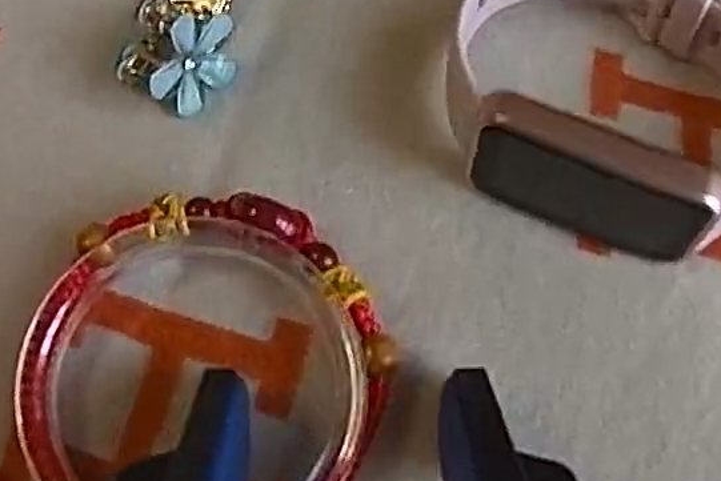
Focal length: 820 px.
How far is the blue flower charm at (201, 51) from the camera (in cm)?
15.3
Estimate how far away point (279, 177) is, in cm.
14.9
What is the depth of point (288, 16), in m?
0.166
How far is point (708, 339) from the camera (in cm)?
13.1
